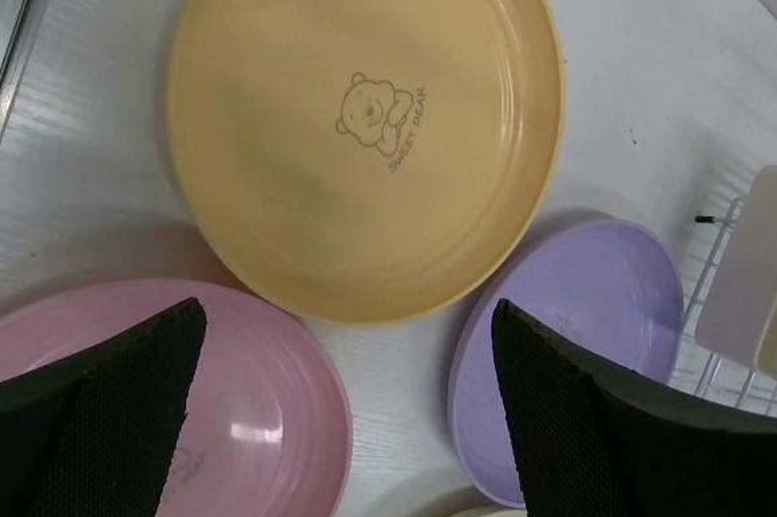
Prompt: Is the gripper's aim within 4cm of the orange plate @ (367, 98)?
Response: yes

Prompt: Image-frame direction for moving the dish rack @ (708, 376) into line with the gripper: left or right?
Response: left

Prompt: Seen from the camera, does the orange plate @ (367, 98) have to move closer or farther to get over to the dish rack @ (708, 376)?
Response: farther

Prompt: Answer down or up: on screen, which way is the orange plate @ (367, 98) from the dish rack @ (708, 376)?
Response: up

